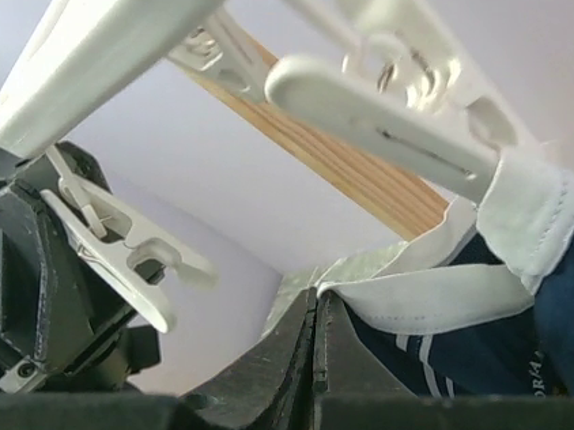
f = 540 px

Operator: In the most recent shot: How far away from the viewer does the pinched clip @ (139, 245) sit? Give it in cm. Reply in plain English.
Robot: Measured from the camera, the pinched clip @ (139, 245) is 15.5 cm away.
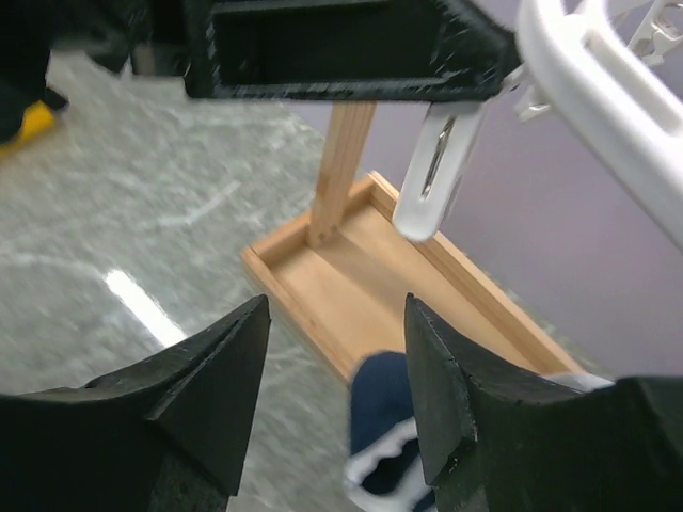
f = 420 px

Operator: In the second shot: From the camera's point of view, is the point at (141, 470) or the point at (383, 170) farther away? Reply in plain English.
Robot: Of the point at (383, 170) and the point at (141, 470), the one with the larger depth is the point at (383, 170).
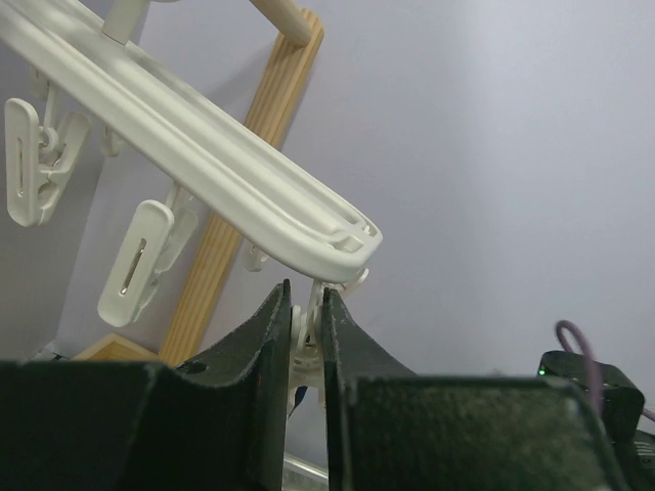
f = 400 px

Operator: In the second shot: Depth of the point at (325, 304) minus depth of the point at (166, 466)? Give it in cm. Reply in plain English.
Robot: Relative to the point at (166, 466), the point at (325, 304) is further back by 48.0 cm.
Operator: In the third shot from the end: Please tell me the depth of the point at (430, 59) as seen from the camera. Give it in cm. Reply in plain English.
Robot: From the look of it, the point at (430, 59) is 12.2 cm from the camera.
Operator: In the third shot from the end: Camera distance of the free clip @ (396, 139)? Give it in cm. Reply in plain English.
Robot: Measured from the camera, the free clip @ (396, 139) is 11.1 cm away.
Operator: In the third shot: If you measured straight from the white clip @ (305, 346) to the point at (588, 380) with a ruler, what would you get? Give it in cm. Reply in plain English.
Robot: The distance separating the white clip @ (305, 346) and the point at (588, 380) is roughly 26.6 cm.
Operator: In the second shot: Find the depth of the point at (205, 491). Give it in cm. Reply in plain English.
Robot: The distance between the lens and the point at (205, 491) is 8.5 cm.
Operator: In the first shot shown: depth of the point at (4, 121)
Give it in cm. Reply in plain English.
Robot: In camera coordinates, the point at (4, 121) has a depth of 14.5 cm.
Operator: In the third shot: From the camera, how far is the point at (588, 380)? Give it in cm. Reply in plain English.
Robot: The camera sees the point at (588, 380) at a depth of 29.8 cm.
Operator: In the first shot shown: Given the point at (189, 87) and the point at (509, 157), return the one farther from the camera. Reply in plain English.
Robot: Given the point at (189, 87) and the point at (509, 157), the farther one from the lens is the point at (189, 87).
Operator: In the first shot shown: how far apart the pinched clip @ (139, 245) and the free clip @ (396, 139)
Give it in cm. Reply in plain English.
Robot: The pinched clip @ (139, 245) and the free clip @ (396, 139) are 8.1 cm apart.
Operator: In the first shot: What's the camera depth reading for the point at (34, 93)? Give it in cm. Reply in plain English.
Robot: The camera sees the point at (34, 93) at a depth of 13.3 cm.
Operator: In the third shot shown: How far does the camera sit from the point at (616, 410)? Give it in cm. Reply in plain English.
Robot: The distance between the lens and the point at (616, 410) is 29.8 cm.
